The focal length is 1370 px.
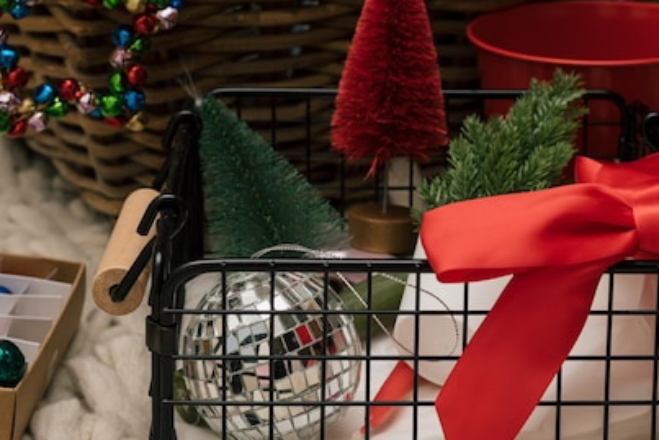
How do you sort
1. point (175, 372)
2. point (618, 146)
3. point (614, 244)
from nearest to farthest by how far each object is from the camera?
1. point (614, 244)
2. point (175, 372)
3. point (618, 146)

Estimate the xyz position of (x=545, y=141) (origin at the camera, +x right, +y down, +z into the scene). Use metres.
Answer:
(0.11, -0.04, 0.72)

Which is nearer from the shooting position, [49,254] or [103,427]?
[103,427]

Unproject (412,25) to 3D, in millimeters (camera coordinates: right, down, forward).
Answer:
(47, -111, 785)

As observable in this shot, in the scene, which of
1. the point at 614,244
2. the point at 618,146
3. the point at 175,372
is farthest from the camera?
the point at 618,146

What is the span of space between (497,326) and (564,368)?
0.07 m

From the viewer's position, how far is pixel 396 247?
803 millimetres

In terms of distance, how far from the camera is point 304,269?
0.60 meters

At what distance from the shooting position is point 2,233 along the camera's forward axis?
101cm

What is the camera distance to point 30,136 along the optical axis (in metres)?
1.10

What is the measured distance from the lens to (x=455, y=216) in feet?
2.02

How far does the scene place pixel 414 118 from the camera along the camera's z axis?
0.79 meters

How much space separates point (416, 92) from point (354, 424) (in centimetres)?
20

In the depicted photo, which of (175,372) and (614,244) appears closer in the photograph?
(614,244)

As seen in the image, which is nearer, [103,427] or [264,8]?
[103,427]

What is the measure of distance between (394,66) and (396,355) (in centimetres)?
18

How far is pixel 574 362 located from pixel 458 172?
0.11m

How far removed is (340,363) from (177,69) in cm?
34

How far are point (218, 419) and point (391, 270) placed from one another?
135mm

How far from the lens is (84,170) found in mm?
1046

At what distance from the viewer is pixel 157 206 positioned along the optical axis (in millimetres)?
639

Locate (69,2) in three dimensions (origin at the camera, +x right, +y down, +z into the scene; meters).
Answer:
(-0.17, -0.14, 0.89)

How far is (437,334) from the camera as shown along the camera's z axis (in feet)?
2.25
